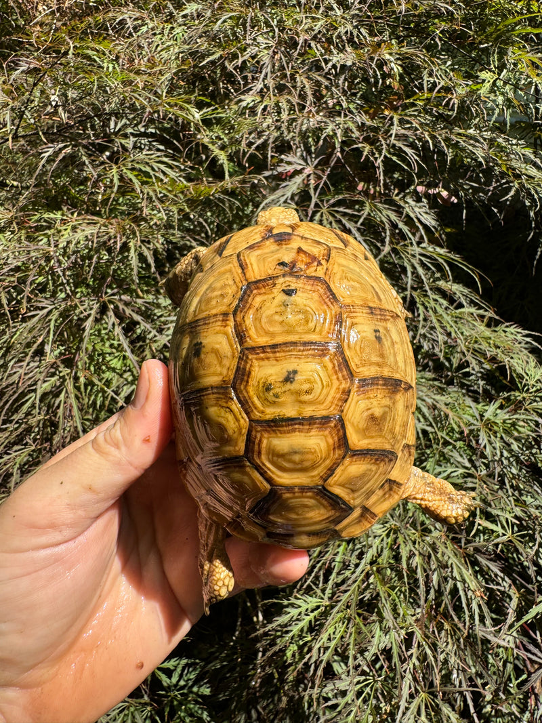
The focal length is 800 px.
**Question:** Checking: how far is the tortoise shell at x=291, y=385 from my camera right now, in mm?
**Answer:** 278mm.

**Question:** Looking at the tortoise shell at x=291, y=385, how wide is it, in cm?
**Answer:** 9cm.

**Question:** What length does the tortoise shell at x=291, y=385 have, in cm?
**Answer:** 13cm.

